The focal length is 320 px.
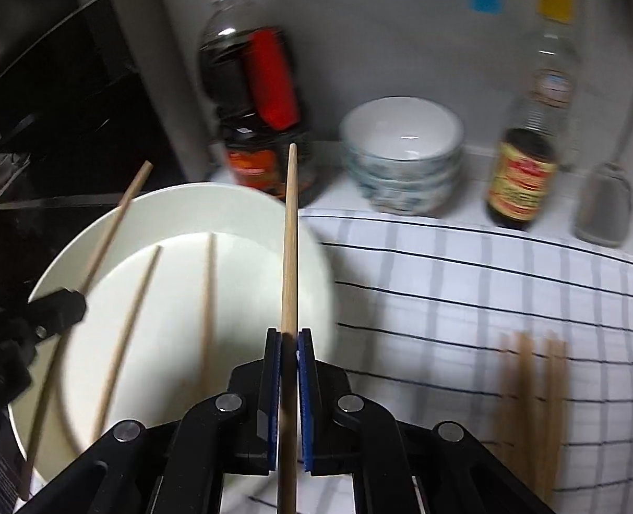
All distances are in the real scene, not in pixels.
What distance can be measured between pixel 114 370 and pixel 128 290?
0.088m

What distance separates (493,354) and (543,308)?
76 mm

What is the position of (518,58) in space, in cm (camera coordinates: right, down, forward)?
(22.0, -21.0, 24.2)

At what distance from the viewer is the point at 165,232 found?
31.4 cm

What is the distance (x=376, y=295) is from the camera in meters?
0.278

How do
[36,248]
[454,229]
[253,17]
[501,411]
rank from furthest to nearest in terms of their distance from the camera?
[36,248]
[454,229]
[253,17]
[501,411]

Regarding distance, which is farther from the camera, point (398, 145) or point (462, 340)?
point (398, 145)

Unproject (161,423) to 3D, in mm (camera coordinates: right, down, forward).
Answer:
(-114, 125, 198)

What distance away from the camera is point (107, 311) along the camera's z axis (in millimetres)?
268

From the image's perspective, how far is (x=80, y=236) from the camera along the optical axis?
0.263 metres

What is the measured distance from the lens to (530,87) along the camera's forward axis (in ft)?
0.859

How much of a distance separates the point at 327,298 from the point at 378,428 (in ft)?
0.399

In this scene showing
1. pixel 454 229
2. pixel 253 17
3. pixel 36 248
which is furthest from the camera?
pixel 36 248

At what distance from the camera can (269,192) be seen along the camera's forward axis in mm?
334

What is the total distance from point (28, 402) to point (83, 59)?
0.374 meters

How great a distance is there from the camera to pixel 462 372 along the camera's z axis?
0.225 m

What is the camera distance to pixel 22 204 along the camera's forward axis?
1.763 ft

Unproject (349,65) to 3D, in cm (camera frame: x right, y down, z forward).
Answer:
(4.1, -21.3, 31.3)

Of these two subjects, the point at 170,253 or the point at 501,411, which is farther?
the point at 170,253

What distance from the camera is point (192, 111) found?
37.6cm

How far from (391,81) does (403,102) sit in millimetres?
34

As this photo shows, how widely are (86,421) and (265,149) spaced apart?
11.90 inches

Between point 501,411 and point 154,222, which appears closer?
point 501,411
